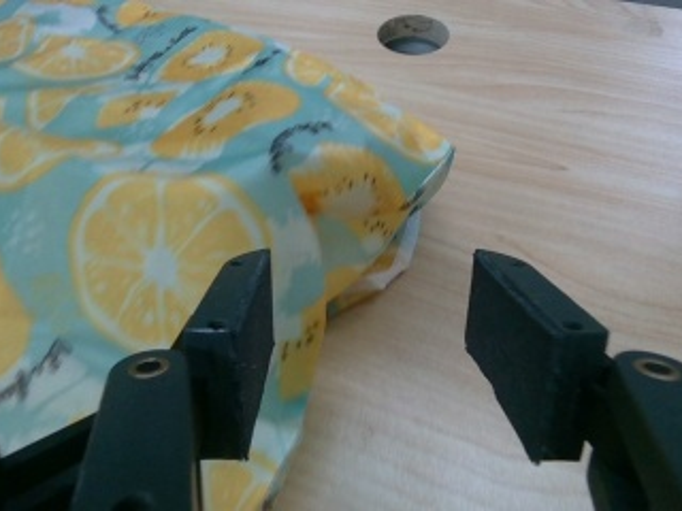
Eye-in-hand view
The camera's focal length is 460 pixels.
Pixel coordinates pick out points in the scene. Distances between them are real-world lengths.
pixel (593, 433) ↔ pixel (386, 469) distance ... 112 mm
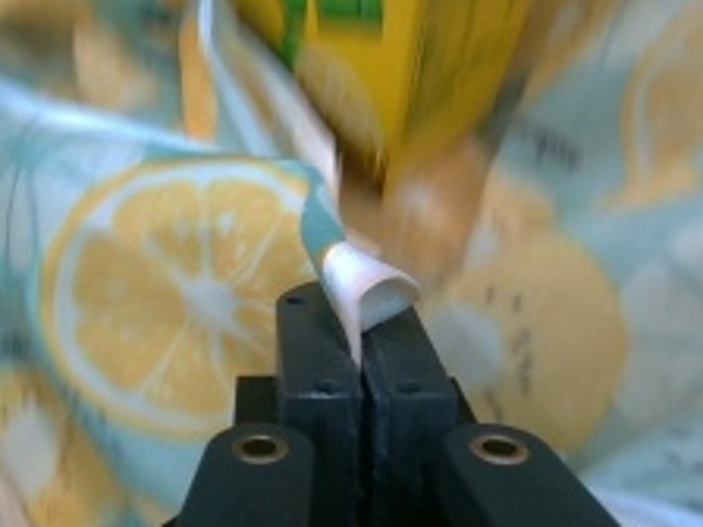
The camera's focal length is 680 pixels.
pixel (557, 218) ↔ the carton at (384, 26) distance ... 73 mm
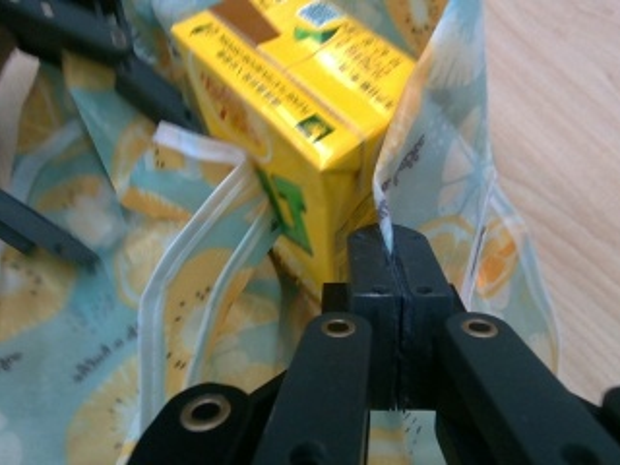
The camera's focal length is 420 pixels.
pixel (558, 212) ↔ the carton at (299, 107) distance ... 164 mm
